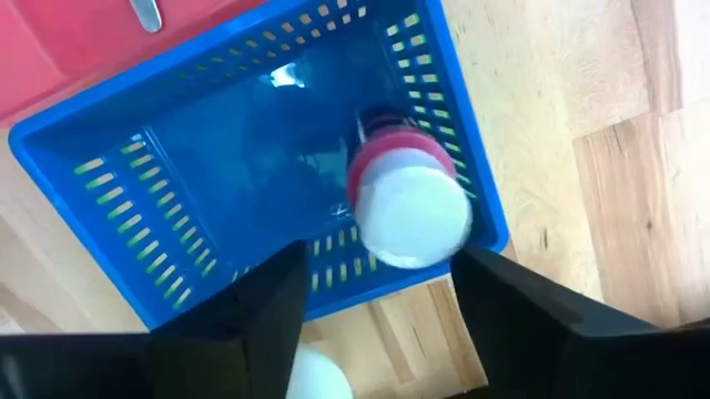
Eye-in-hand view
Aligning the claw with the pink paint bottle at (x=405, y=200) in the gripper's frame takes 0.2 cm to the right and 2.6 cm up.
Aligning the claw with the blue basket at (x=100, y=166) in the gripper's frame takes 11.7 cm to the left and 1.5 cm up.
The fingertips would draw level with the blue basket at (x=100, y=166) after a forward move of 4.9 cm.
